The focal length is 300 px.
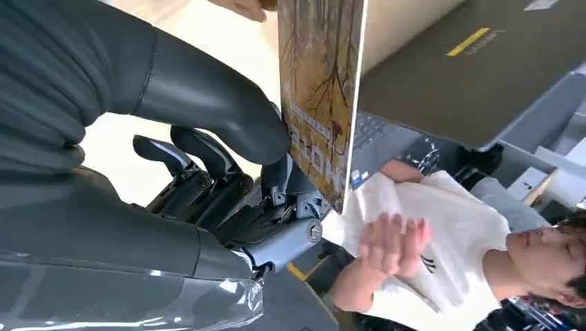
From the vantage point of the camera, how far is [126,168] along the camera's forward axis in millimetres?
345

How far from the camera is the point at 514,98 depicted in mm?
294

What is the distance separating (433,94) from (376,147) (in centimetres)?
26.0

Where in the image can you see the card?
(321, 96)

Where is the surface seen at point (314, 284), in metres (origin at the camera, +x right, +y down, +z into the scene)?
(0.193, 1.056, 2.695)

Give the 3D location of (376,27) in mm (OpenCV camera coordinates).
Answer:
(125, -213, 449)

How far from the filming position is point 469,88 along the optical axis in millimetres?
337

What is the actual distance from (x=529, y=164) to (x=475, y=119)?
2.907 meters

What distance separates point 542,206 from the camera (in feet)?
8.687

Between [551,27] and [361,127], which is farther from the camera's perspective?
[361,127]

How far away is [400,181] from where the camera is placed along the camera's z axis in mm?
1012

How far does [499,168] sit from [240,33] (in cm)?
303.5

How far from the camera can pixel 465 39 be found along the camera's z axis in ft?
1.394

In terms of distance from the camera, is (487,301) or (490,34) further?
(487,301)

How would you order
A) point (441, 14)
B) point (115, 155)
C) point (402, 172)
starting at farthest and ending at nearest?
point (402, 172) → point (441, 14) → point (115, 155)

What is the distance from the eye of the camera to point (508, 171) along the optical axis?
2608 millimetres

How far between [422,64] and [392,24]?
9.2 centimetres

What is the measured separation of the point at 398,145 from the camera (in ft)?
2.149
